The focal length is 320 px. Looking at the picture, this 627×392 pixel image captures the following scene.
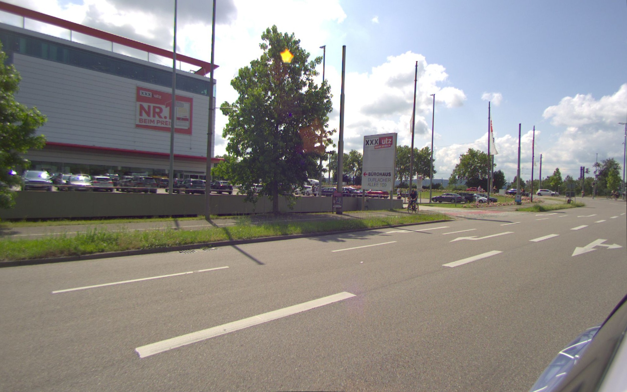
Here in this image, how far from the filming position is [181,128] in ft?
235

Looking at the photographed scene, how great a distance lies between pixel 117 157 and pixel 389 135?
58973mm

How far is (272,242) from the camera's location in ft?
33.4

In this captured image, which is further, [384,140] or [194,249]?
[384,140]

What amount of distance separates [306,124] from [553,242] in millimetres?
12235

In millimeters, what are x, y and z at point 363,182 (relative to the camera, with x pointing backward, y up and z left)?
(-26264, 788, -4416)

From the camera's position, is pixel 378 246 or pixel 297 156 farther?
pixel 297 156

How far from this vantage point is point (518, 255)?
8.02 meters

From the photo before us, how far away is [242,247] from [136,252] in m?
2.67

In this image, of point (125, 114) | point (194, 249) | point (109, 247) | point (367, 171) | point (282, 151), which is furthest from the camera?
point (125, 114)

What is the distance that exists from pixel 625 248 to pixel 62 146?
68.3 metres

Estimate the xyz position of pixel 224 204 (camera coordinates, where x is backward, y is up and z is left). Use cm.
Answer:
(-2227, -82, 581)

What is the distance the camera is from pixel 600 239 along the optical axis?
10.8 m

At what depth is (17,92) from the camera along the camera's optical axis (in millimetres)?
10941

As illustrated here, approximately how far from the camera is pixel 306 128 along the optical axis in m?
17.9

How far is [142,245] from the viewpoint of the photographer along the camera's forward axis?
8417 mm

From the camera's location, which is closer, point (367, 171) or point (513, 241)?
point (513, 241)

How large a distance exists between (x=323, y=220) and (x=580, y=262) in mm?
8782

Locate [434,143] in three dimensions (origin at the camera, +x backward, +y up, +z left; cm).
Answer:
(-4093, 587, -1574)

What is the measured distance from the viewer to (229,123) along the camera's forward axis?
53.9 ft

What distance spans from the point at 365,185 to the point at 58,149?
58.4m

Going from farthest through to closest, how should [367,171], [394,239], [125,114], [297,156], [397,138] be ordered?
[125,114]
[367,171]
[397,138]
[297,156]
[394,239]

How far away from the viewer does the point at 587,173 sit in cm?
6679
